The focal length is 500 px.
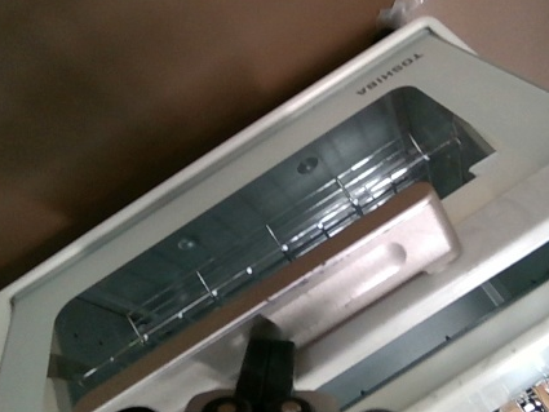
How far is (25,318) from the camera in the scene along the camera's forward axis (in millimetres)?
292

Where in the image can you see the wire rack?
(317, 208)

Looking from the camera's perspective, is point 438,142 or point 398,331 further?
point 438,142

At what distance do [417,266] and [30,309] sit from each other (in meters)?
0.232

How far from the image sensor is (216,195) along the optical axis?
282mm

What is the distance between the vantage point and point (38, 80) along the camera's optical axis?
24.6 centimetres

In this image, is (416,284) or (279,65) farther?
(279,65)

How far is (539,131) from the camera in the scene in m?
0.200

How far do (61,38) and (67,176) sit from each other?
0.299 ft

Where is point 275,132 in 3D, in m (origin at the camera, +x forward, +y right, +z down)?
(0.288, 0.001, -0.043)

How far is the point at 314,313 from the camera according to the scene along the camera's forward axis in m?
0.159

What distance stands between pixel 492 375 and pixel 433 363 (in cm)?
2.4

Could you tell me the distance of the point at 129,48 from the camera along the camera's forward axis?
253mm

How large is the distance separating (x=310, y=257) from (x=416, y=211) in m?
0.035

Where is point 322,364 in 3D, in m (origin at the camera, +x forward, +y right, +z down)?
(0.161, 0.016, 0.051)

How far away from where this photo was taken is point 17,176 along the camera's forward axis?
0.284 metres

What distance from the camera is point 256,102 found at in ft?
1.044

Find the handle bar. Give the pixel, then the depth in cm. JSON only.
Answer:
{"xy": [362, 267], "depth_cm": 15.4}

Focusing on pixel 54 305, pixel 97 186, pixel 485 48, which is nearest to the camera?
pixel 54 305
